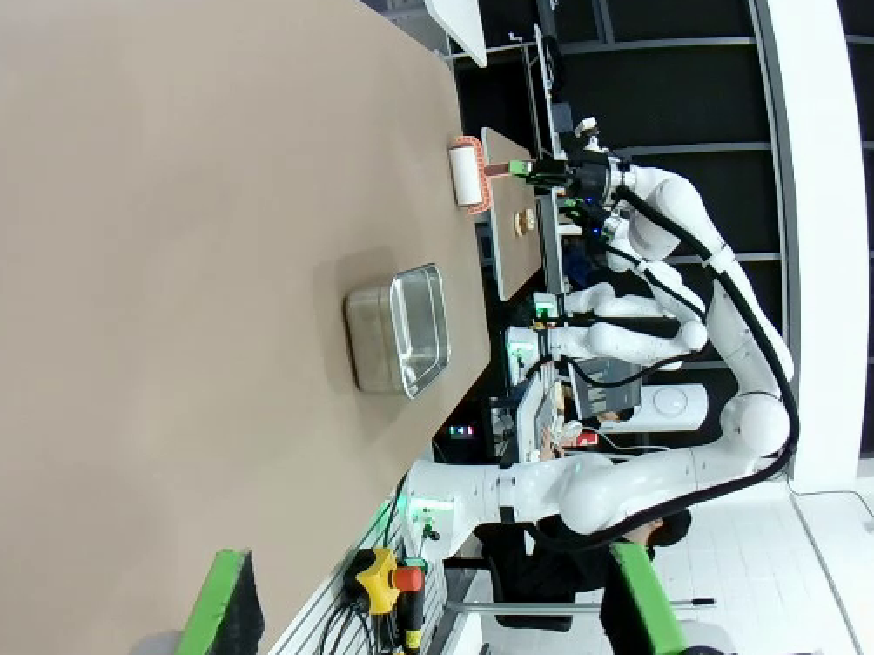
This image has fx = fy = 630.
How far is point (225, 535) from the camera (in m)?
0.414
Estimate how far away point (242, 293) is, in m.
0.452
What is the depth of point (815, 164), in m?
3.520
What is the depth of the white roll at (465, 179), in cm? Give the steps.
Real size: about 11.0 cm
Edge pixels: (461, 146), (470, 207)
Size in the image = sqrt((470 - 461)^2 + (207 - 146)^2) = 62 px
Distance = focal length * real size / size in the image = 630 * 11.0 / 62 = 111.8 cm
